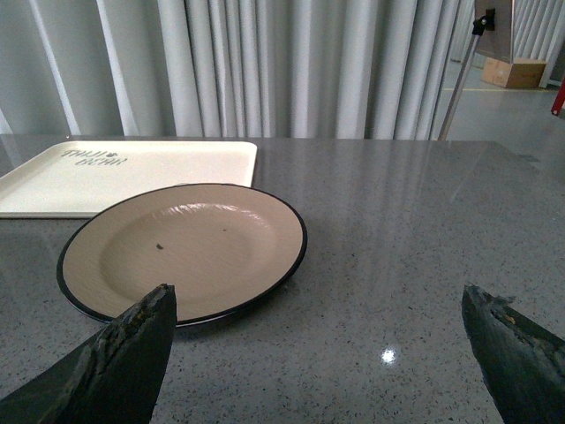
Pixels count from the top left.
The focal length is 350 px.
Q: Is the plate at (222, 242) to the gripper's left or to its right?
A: Left
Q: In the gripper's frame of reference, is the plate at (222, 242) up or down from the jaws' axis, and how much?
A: Down 5.5 inches
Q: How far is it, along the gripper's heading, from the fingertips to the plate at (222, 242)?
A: 9.1 inches
